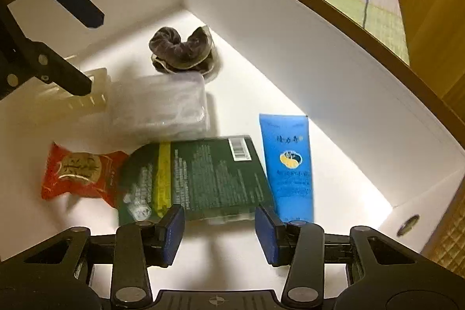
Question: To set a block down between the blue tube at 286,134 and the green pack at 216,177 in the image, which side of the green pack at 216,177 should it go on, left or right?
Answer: Right.

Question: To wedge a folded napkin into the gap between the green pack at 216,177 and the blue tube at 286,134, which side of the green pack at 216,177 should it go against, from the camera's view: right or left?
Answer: Right.

